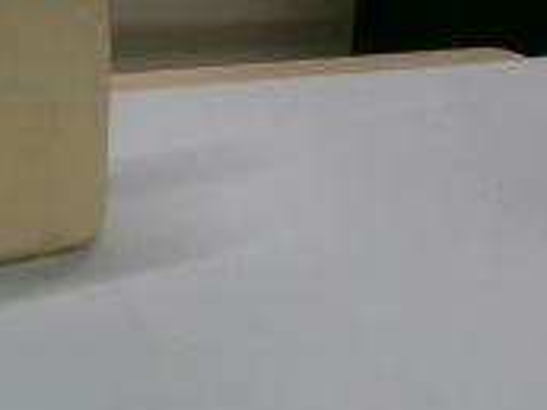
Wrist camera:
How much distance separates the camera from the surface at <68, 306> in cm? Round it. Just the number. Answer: 26
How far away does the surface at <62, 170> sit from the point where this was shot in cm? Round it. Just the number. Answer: 27
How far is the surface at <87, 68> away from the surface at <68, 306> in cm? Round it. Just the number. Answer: 9
